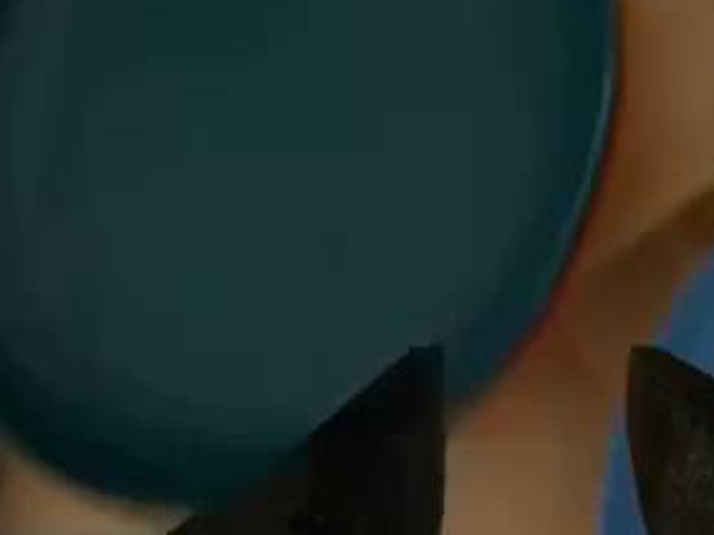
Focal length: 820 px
Depth to the point at (402, 412), please. [cm] Answer in JSON.
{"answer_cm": 8.5}
Can you tell how far the point at (109, 193) is from the camera, in cm? Answer in JSON.
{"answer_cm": 22.4}
Guess how far the point at (445, 339) is from the lens. [cm] Answer in JSON.
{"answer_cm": 17.2}
Under 10 centimetres from the camera, the point at (251, 6)? Answer in JSON.
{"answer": false}
Report the depth value at the point at (321, 39). [cm] Answer in JSON.
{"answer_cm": 20.0}
